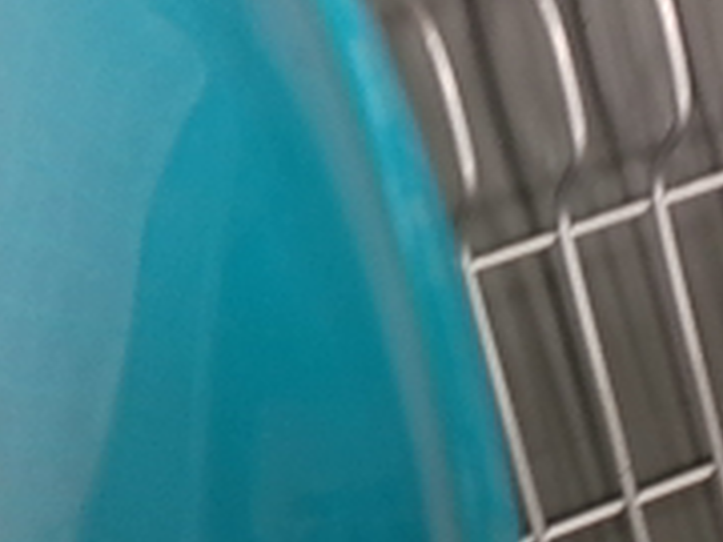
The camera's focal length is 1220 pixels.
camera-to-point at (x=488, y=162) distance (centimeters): 36.3
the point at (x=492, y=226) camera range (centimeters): 36.6
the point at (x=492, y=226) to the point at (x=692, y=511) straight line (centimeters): 11.1
